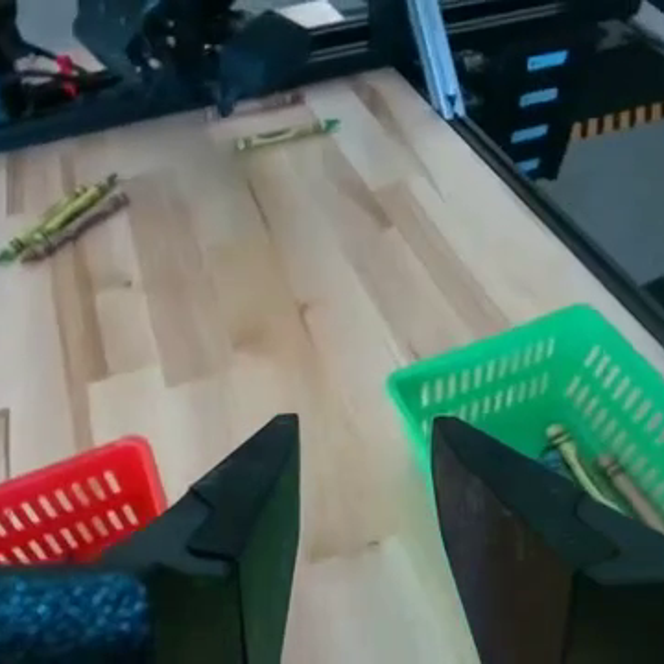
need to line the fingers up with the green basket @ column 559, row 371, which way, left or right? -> Right
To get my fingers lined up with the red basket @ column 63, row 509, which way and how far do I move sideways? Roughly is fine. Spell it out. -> Left by one hundred eighteen millimetres
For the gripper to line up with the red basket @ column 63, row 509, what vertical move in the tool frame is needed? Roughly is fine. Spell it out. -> Down by one hundred one millimetres
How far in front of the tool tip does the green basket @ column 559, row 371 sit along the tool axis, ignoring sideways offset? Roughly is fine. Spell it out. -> One hundred eighty-one millimetres
